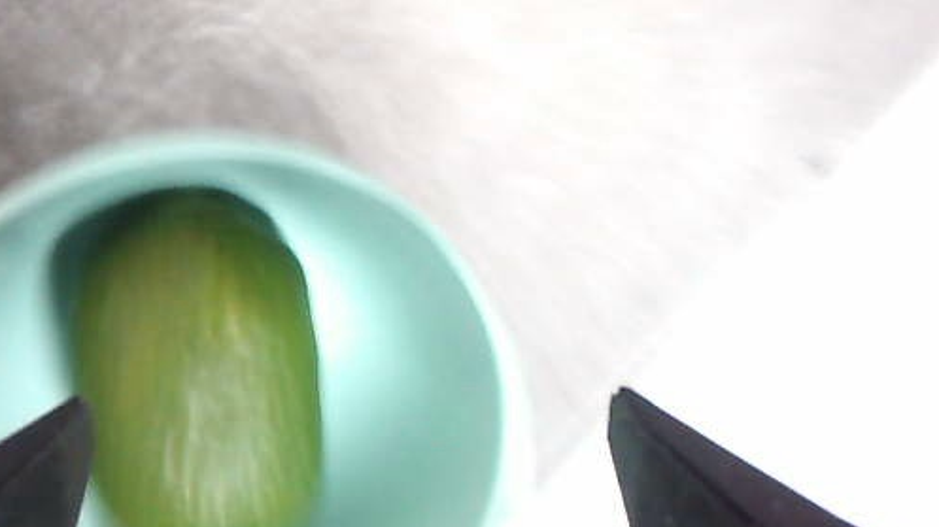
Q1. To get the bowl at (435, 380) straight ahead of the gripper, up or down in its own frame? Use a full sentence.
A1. In the gripper frame, pointing straight at the bowl at (435, 380) requires the gripper to move down.

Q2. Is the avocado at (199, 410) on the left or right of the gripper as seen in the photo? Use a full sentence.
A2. Relative to the end effector, the avocado at (199, 410) falls on the left.

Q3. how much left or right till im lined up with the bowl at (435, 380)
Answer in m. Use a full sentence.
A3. Centering the tool tip on the bowl at (435, 380) calls for a sideways translation of 0.017 m to the right.

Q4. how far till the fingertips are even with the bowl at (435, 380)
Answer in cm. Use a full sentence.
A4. The forward offset of the bowl at (435, 380) from the gripper's fingertips along the gripper's axis is 5.7 cm.

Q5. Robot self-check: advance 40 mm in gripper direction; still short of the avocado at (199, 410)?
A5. No

